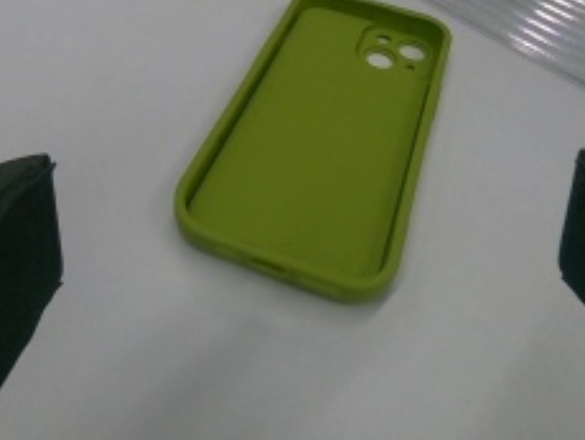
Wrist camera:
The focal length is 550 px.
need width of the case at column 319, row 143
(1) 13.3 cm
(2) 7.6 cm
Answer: 2
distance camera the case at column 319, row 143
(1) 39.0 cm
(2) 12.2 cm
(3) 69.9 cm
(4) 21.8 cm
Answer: 4
